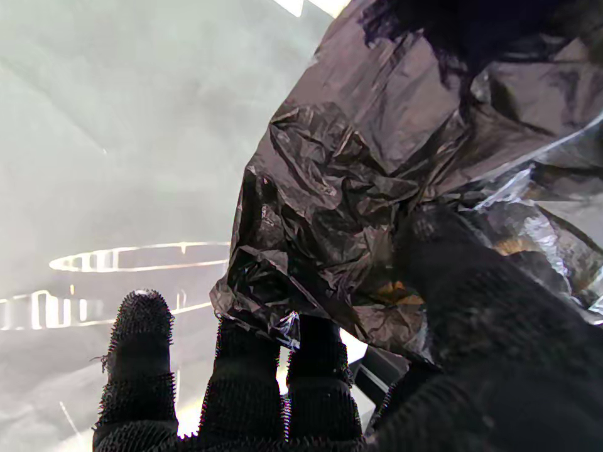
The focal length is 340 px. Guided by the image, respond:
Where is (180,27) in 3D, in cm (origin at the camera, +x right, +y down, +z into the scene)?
(-17.1, -28.2, 49.4)

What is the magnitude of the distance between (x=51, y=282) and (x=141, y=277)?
11.8cm

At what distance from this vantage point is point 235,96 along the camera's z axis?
598 millimetres

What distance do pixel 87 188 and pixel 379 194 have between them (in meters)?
0.50

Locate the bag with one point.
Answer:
(355,189)

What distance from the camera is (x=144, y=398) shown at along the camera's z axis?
0.307 feet

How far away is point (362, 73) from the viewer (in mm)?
88

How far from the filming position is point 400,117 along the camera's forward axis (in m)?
0.09

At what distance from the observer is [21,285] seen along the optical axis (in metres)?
0.46

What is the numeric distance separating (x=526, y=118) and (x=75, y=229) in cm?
54.5

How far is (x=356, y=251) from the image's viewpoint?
0.09 metres

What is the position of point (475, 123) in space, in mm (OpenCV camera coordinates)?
(42, -24, 81)

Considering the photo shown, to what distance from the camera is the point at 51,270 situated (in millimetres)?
476

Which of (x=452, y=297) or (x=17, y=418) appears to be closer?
(x=452, y=297)

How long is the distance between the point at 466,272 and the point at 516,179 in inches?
1.47

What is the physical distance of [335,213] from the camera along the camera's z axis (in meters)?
0.09

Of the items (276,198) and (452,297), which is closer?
(452,297)
